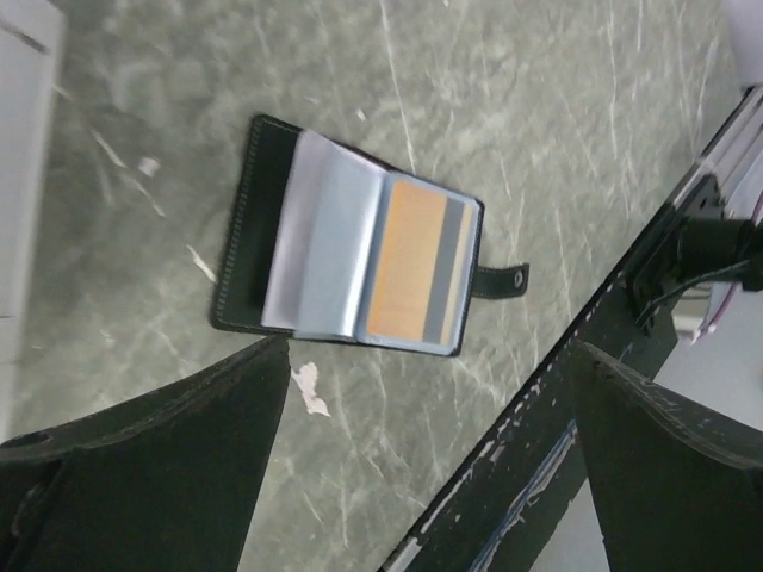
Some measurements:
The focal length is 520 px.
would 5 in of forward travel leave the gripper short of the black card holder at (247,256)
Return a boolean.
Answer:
false
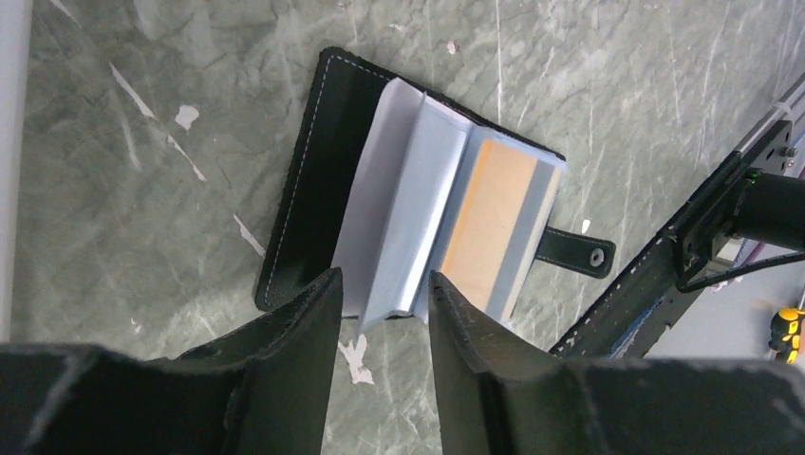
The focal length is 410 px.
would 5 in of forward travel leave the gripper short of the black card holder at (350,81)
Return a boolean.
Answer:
false
